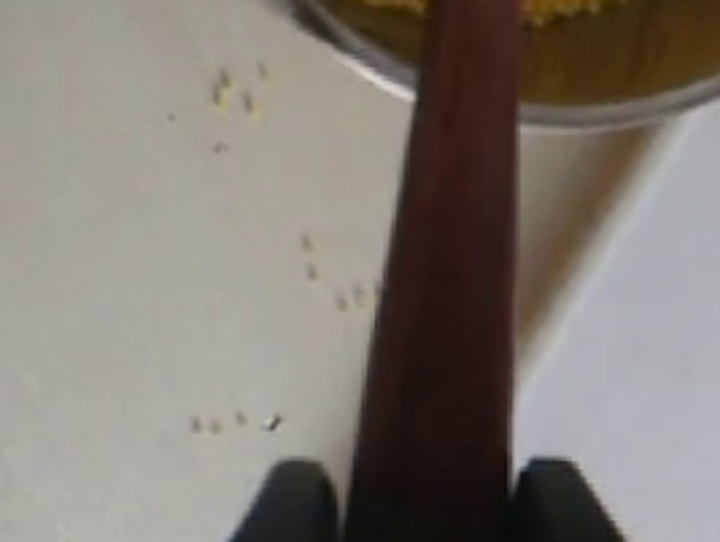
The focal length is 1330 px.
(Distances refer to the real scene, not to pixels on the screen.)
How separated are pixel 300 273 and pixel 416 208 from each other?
109mm

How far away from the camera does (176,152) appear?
192mm

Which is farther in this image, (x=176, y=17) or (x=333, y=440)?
(x=333, y=440)

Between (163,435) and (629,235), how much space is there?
0.101 metres

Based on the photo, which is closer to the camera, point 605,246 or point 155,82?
point 155,82

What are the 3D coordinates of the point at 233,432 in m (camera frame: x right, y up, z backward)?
(-0.021, -0.027, -0.225)

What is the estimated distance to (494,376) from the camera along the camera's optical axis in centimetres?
10.9

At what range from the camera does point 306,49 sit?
0.197m

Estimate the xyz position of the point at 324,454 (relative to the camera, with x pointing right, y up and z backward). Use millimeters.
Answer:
(-6, -33, -241)

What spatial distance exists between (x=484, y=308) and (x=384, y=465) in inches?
0.58

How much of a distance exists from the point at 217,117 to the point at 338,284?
0.138 feet

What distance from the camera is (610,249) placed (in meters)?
0.251

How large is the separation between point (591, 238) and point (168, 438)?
0.087 metres

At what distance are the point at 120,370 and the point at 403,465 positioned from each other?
0.107 meters

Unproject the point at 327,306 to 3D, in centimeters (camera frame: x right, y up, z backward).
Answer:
(-0.5, -0.6, -22.4)

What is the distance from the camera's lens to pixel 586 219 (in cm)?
24.8

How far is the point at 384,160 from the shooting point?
0.216 meters

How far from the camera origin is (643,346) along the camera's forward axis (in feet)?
0.920

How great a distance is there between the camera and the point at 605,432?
287mm

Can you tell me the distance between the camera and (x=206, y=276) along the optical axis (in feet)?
0.678
